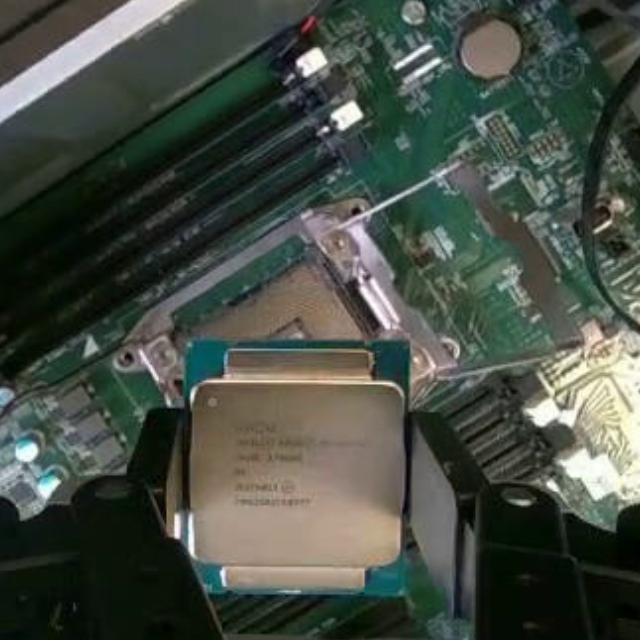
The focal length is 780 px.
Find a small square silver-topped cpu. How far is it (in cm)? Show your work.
Location: (298, 462)
Opposite edges: (191, 473), (403, 473)
Size in the image = 403 - 191 = 212 px
Real size ≈ 3.9 cm
Depth = focal length · real size / size in the image = 780 · 3.9 / 212 = 14.3 cm
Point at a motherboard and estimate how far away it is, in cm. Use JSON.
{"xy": [371, 185], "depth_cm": 26.6}
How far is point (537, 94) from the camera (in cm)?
26.3
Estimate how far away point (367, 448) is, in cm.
14.2
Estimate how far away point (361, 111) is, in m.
0.265
